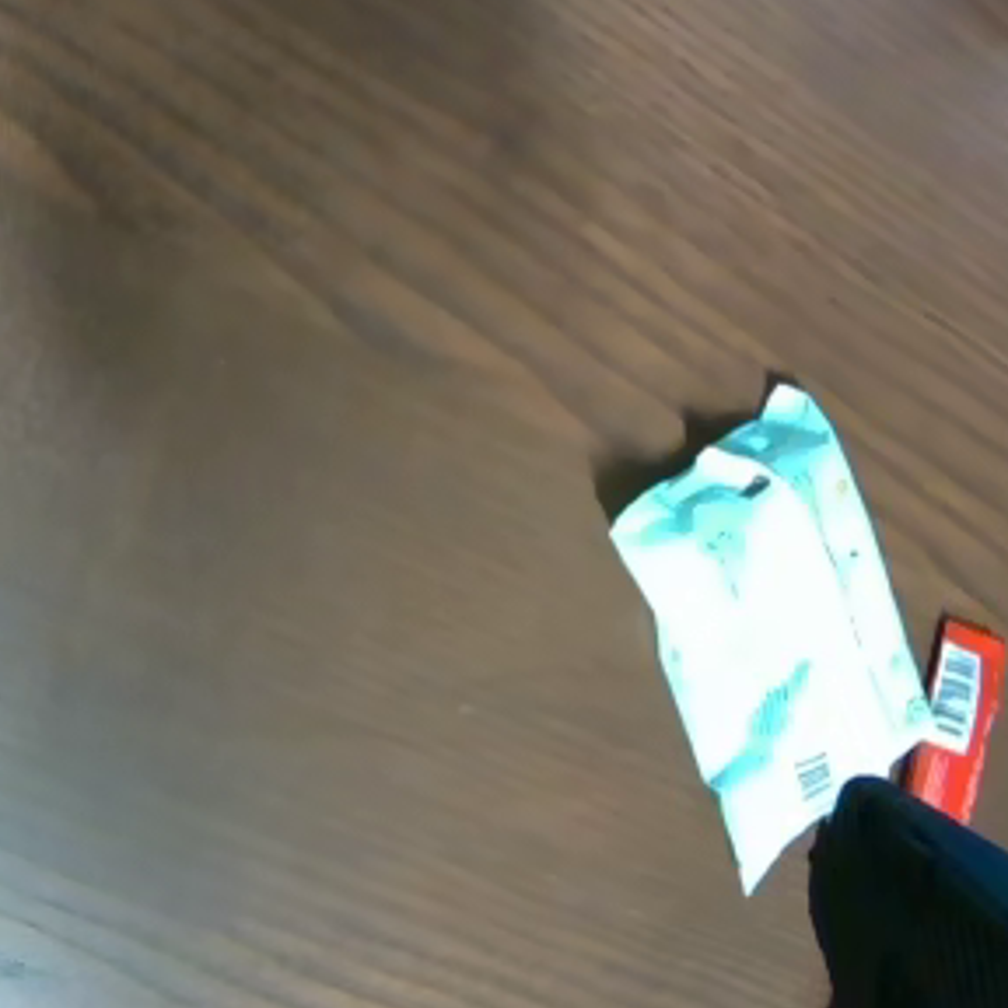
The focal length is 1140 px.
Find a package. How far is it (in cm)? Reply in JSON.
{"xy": [747, 540], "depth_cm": 31.7}
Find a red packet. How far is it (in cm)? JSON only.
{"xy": [974, 656], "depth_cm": 37.7}
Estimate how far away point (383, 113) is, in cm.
31.4
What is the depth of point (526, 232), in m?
0.328
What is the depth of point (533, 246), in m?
0.329
